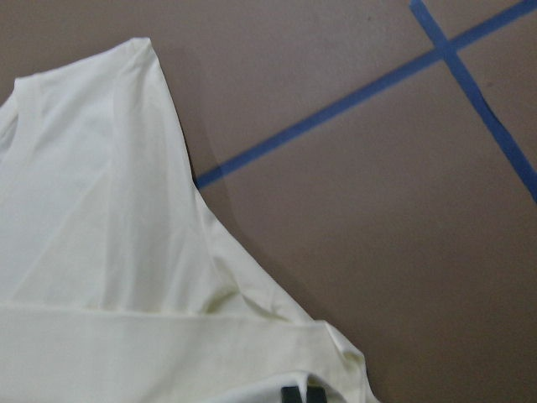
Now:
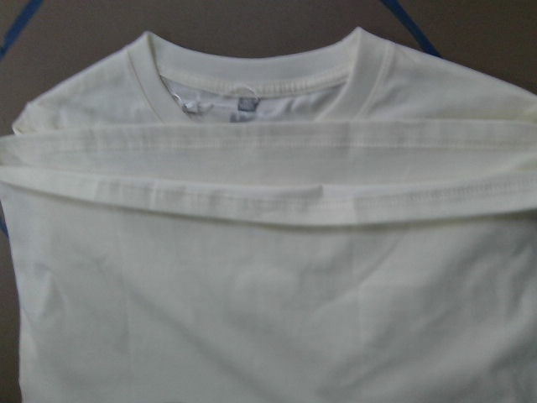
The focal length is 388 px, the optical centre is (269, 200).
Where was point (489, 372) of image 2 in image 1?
out of view
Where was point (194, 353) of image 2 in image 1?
out of view
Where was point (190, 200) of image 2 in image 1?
out of view
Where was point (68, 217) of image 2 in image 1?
out of view
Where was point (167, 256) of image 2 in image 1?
out of view
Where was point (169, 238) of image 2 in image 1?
out of view
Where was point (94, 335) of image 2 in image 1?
out of view
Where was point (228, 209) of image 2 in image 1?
out of view
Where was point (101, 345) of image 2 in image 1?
out of view
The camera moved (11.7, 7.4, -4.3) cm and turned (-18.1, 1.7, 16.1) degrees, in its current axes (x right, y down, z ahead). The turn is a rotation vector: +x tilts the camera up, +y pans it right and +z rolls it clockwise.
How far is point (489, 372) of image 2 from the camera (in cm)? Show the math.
Match in image 1: out of view, so can't triangulate
Estimated depth ≈ 28.7 cm
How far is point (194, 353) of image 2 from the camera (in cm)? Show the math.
Match in image 1: out of view, so can't triangulate
Estimated depth ≈ 36.2 cm
